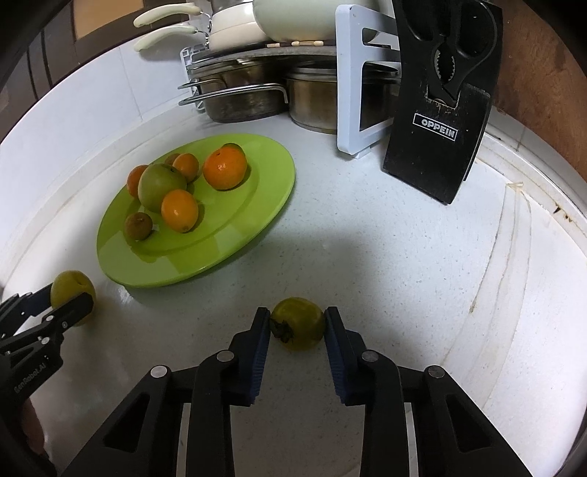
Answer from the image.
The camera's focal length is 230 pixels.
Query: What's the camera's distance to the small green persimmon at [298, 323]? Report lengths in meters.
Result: Around 0.102 meters.
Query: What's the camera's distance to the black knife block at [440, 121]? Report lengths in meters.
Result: Around 0.139 meters.
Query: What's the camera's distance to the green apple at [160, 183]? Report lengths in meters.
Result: Around 0.166 meters.
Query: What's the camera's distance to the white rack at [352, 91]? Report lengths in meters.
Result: Around 0.159 meters.
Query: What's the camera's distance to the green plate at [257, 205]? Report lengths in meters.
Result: Around 0.175 meters.
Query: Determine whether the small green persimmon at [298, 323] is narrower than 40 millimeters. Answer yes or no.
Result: Yes.
